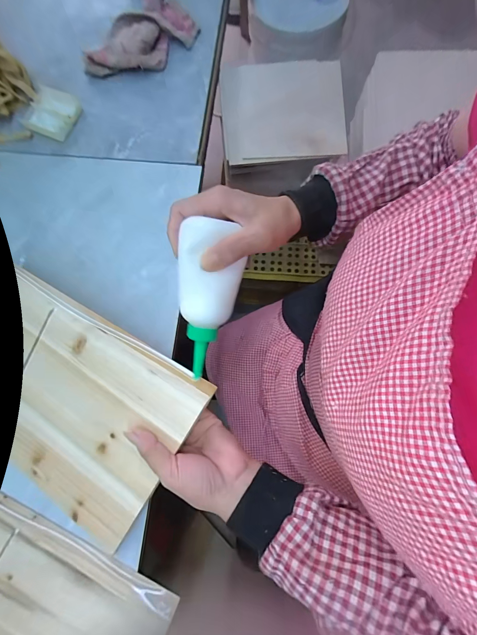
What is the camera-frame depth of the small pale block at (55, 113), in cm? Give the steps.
Edge pixels: (63, 92), (42, 135)
True size parallel to the image plane ≈ 7.5 cm
Apparent size = sqrt((63 - 42)^2 + (135 - 92)^2) = 48 px
Focal length ≈ 290 px
Distance from the camera = focal length * true size / apparent size = 290 * 7.5 / 48 = 45.3 cm
